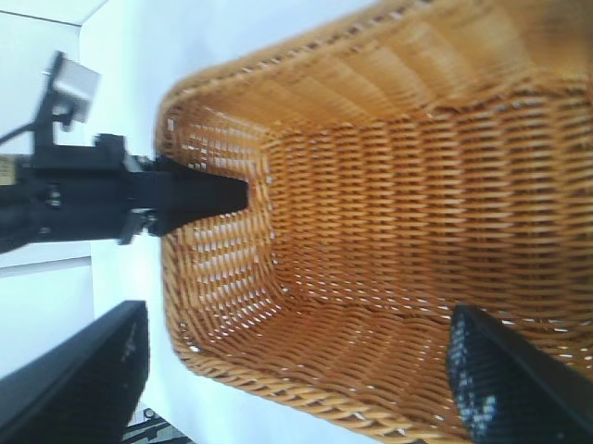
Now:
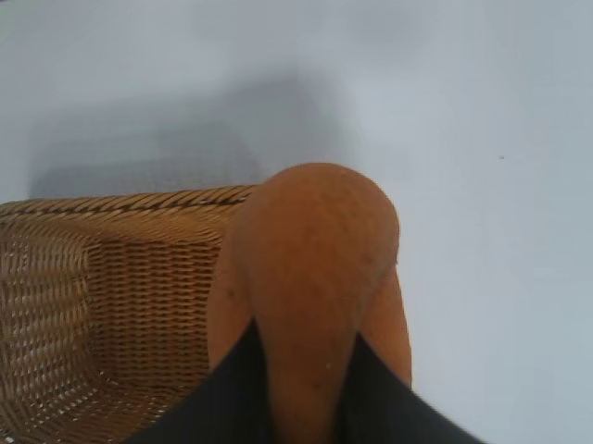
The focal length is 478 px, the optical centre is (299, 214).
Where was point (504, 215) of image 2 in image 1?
out of view
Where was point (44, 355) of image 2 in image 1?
[226, 264]
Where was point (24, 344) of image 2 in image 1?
[206, 249]
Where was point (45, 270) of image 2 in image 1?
[224, 169]
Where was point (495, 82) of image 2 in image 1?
out of view
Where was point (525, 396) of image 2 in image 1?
out of view
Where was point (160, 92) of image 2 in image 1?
out of view
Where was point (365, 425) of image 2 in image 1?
on the gripper
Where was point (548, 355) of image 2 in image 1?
out of view
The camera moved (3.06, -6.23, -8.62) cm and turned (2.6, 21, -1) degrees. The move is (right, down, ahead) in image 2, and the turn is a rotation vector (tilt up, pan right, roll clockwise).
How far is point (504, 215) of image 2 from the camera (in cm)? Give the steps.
Same point in image 1: out of view, so can't triangulate
Estimated depth ≈ 28.8 cm
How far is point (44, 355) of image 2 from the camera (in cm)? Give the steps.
Same point in image 1: (226, 264)
Lens distortion: small
Corrected for the turn = (226, 264) rotated by (-2.6, -21, 1) degrees = (24, 292)
Parallax in y = 292 - 355 = -63 px
Pixels from centre = 292 - 214 = 78 px
Depth = (focal length × move down - pixels from centre × move ahead) / parallax = (478 × (-6.23) - 78 × (-8.62)) / (-63) = (-2977.94 - (-672.36)) / (-63) = -2305.58 / (-63) = 36.6 cm
